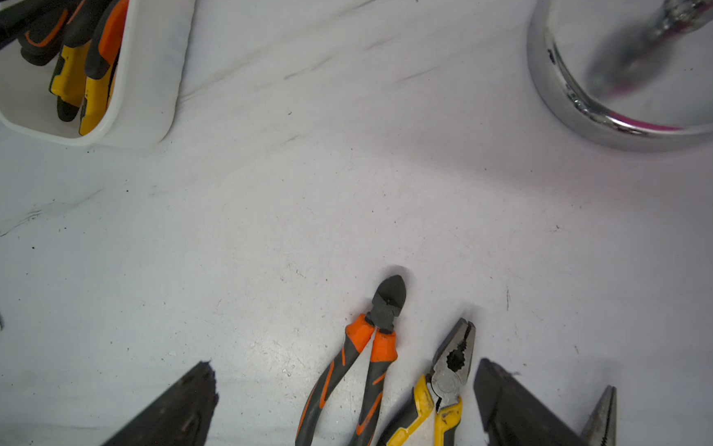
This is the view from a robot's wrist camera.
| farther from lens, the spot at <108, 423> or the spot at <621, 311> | spot at <108, 423> |
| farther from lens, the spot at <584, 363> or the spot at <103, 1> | spot at <103, 1> |
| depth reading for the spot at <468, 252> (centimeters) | 21 |
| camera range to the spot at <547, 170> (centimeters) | 20 |
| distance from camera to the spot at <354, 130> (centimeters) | 23 |
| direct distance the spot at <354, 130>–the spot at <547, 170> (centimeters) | 15 |
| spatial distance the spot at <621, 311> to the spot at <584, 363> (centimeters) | 4 |
